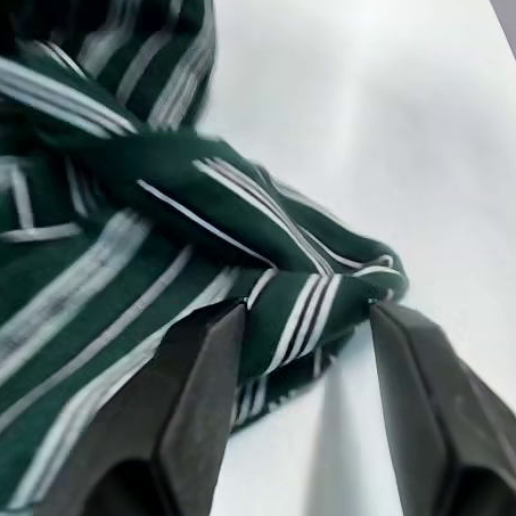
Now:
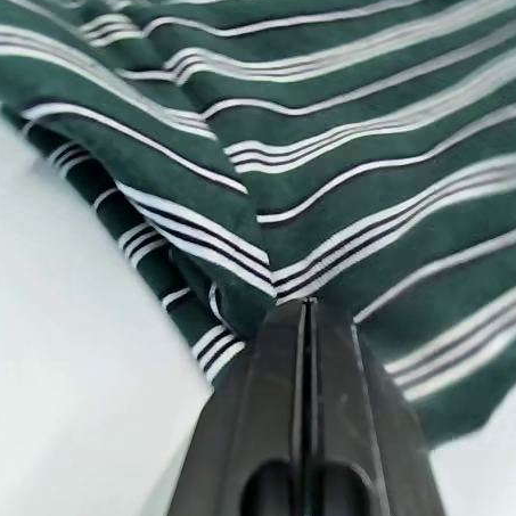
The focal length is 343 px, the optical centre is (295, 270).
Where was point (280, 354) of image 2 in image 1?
on the gripper
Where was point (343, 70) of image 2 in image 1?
out of view
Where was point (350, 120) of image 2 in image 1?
out of view
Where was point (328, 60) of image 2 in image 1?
out of view
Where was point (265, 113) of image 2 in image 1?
out of view
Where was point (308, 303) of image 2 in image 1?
moved
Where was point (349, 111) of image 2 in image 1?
out of view
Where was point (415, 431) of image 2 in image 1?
on the gripper
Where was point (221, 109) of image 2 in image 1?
out of view
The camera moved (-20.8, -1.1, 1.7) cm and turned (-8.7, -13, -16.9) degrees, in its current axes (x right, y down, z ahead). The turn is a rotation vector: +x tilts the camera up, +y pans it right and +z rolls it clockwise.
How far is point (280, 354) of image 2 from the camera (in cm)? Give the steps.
In image 1: it moves with the camera, so can't triangulate
Depth ≈ 6.8 cm
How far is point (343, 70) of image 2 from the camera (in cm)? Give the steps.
In image 1: out of view, so can't triangulate
Depth ≈ 14.3 cm
